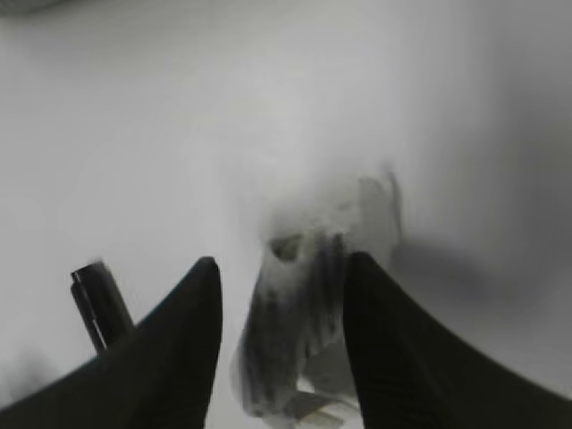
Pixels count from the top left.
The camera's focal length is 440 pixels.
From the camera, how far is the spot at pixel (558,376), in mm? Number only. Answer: 132
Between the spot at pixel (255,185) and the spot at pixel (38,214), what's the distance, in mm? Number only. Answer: 87
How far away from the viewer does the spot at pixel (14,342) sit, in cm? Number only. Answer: 18.2
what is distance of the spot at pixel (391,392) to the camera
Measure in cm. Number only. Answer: 7.8
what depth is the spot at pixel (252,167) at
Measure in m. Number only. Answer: 0.144
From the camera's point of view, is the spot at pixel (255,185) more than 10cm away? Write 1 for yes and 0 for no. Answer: 1
